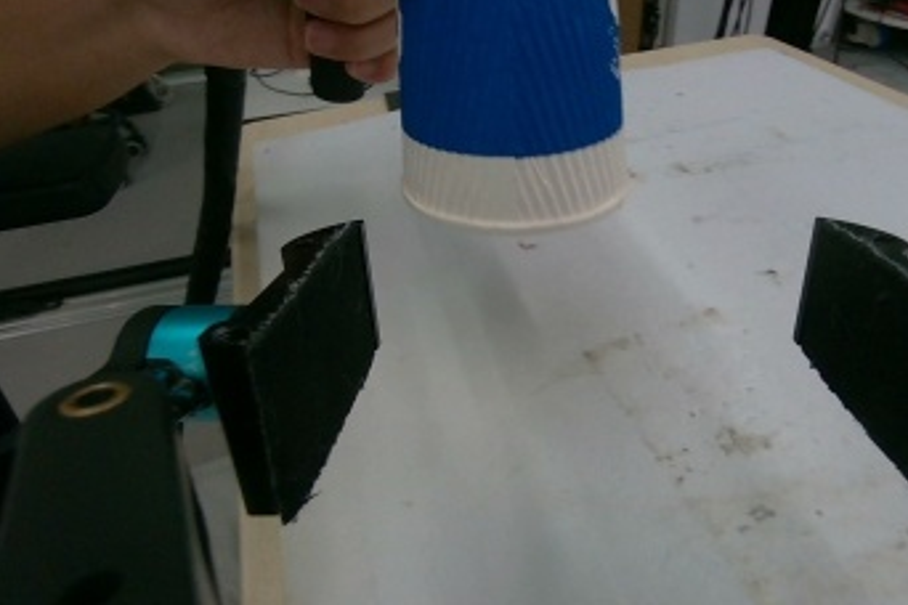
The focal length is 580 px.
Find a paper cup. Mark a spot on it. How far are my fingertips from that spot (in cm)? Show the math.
Where the fingertips would meet: at (587, 319), depth ≈ 11.2 cm
Paper cup: at (511, 107), depth ≈ 16.2 cm
Ahead = object depth - fingertip depth = 16.2 - 11.2 = 5.0 cm
Right of the fingertips ≈ -1.7 cm
Down from the fingertips ≈ -5.7 cm
Distance = sqrt(ahead^2 + right^2 + down^2) = sqrt(5.0^2 + (-1.7)^2 + (-5.7)^2) = 7.8 cm
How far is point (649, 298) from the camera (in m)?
0.30
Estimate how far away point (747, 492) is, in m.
0.22
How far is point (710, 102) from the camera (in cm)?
49.5
